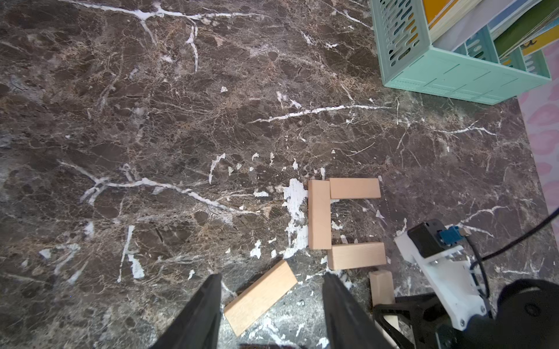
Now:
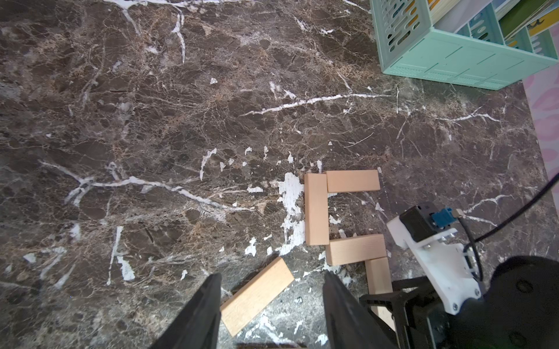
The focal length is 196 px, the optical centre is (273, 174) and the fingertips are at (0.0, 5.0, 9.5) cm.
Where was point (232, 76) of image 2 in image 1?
[242, 85]
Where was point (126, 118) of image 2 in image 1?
[141, 122]
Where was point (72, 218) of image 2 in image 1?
[87, 216]
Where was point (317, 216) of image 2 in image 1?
[320, 221]
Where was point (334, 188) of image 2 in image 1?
[336, 195]
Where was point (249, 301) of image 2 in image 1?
[254, 302]
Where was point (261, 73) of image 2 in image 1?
[269, 83]
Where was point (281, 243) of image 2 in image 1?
[285, 246]
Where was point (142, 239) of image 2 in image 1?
[152, 239]
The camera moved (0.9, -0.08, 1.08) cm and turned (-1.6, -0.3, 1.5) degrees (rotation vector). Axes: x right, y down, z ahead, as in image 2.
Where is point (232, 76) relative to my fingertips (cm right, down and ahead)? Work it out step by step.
Same point in image 1: (242, 85)
Lens distortion: small
With the camera's turn undone = (242, 85) rotated by (1.6, 0.3, -1.5) degrees = (240, 79)
Parallax in x = 240 - 232 = 8 px, too small to triangulate
Depth by eye ≈ 27.4 cm
Right of the camera ≈ -5.6 cm
Down from the camera ≈ -12.9 cm
From the fingertips = (right, down, depth) - fingertips = (-5.6, -12.9, 27.4) - (0.0, 5.0, 9.5) = (-5.6, -17.9, 17.9) cm
Between the fingers? no
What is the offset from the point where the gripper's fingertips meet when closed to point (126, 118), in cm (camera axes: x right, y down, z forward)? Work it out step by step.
Same point in image 1: (141, 122)
Lens distortion: small
With the camera's turn undone = (141, 122) rotated by (1.6, 0.3, -1.5) degrees = (140, 120)
Parallax in x = 140 - 126 = 14 px
Pixels from centre = 140 - 273 = -133 px
Depth = (focal length · move right - pixels from centre · move ahead) / parallax = (196 · 0.9 - (-133) · 1.08) / 14 = (176.4 - (-143.64)) / 14 = 320.04 / 14 = 22.9 cm
Right of the camera ≈ -17.1 cm
Down from the camera ≈ -6.1 cm
From the fingertips = (right, down, depth) - fingertips = (-17.1, -6.1, 22.9) - (0.0, 5.0, 9.5) = (-17.1, -11.1, 13.4) cm
Between the fingers? no
